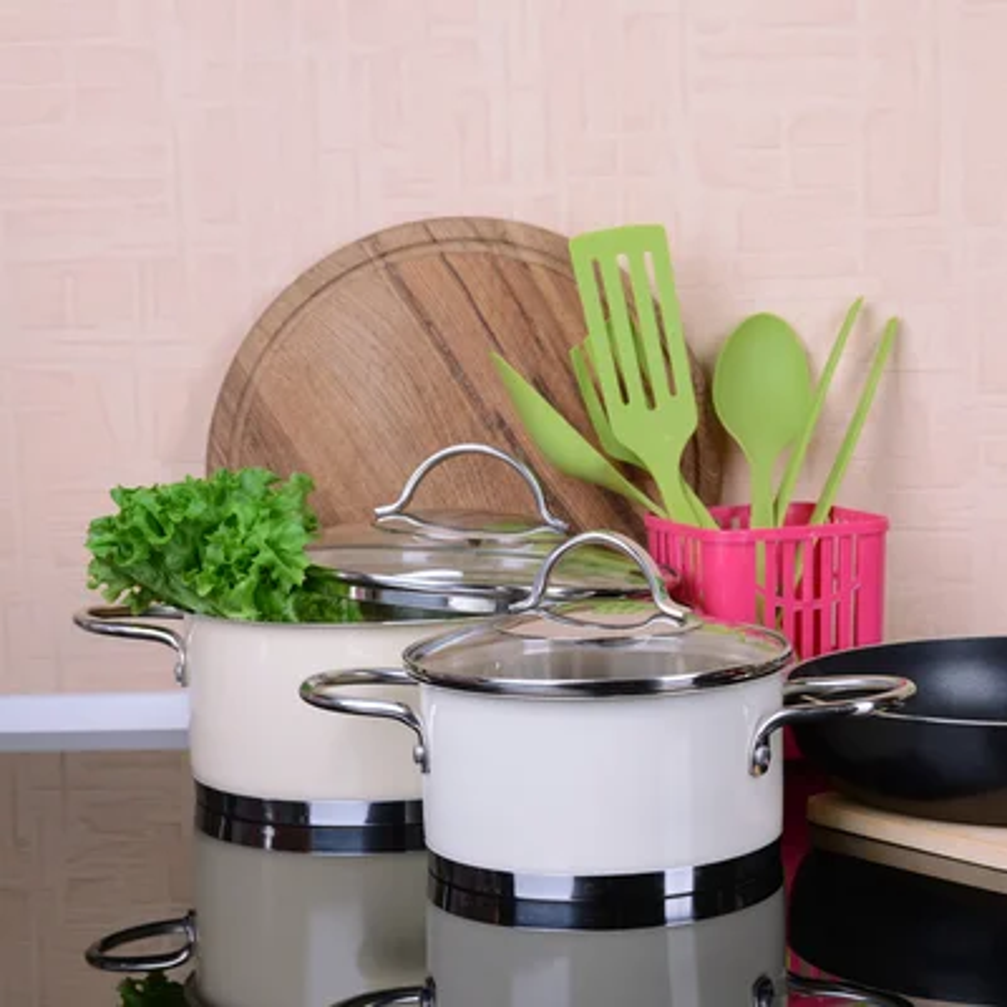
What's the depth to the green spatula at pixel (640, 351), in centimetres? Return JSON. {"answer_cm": 186.8}
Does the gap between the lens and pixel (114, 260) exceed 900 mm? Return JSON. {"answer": true}
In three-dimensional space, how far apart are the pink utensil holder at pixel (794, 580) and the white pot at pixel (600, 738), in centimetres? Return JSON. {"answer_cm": 35.5}
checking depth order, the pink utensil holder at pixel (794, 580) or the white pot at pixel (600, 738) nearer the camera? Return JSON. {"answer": "white pot"}
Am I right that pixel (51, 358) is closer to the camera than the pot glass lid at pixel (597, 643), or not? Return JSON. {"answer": false}
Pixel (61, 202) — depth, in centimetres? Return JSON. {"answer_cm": 190.0}
